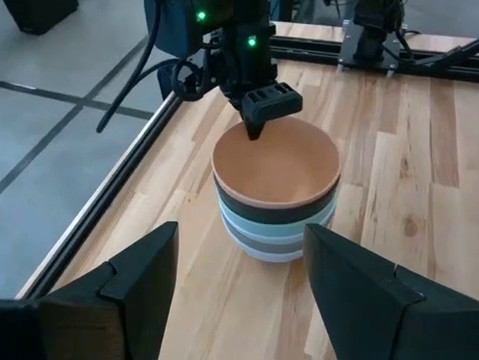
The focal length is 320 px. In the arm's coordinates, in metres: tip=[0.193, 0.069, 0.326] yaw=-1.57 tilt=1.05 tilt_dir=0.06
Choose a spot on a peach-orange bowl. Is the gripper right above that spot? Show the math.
Peach-orange bowl: at (275, 164)
Going straight down, the gripper lands: below the image
Error right in the image ≈ 0.039 m
Error up in the image ≈ 0.215 m
Image right, in the arm's axes = (cos(yaw), sin(yaw)) = (cos(-1.57), sin(-1.57)) = (0.001, -1.000)
Image up, in the arm's axes = (-sin(yaw), cos(yaw)) = (1.000, 0.001)
Move = error right × image right + error up × image up = 0.039 × (0.001, -1.000) + 0.215 × (1.000, 0.001) = (0.215, -0.039) m
New position = tip + move = (0.193, 0.069) + (0.215, -0.039) = (0.408, 0.030) m
Distance to move = √(0.215² + (-0.039)²) = 0.219 m
Lined up (within 0.02 m)? 0.219 ≥ 0.02, so no
